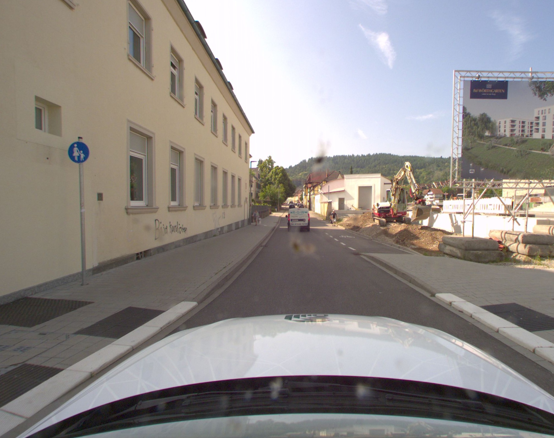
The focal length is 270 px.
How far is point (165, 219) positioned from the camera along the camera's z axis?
9822 mm

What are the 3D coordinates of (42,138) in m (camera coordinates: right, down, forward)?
(-4.13, -1.43, 5.17)

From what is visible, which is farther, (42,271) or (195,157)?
(195,157)

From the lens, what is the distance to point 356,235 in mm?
18142

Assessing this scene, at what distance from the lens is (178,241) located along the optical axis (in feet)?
35.1

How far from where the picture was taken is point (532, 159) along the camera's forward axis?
7522mm

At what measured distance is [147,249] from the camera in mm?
8567

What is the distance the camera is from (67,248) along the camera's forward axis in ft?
18.8

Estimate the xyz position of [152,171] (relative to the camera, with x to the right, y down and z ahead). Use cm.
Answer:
(-387, -149, 886)

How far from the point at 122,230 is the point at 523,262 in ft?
35.4

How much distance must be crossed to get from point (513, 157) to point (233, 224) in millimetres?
16355

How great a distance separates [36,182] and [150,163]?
391cm

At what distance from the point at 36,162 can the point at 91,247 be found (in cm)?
186

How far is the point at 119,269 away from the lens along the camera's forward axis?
6.91 meters

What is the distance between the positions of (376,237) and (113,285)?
13.4m

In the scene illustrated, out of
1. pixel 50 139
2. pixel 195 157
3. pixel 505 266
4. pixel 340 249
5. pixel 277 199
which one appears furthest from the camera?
pixel 277 199

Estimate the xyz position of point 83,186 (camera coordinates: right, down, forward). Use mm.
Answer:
(-3880, -658, 5834)

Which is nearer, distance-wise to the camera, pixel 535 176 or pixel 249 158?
pixel 535 176

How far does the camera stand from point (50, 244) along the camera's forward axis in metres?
5.36

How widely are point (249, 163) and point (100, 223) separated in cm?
2127

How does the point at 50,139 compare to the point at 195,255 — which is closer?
the point at 50,139

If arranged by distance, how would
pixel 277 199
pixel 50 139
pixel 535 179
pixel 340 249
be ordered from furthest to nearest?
pixel 277 199 → pixel 340 249 → pixel 535 179 → pixel 50 139

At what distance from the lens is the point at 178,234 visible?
1080cm
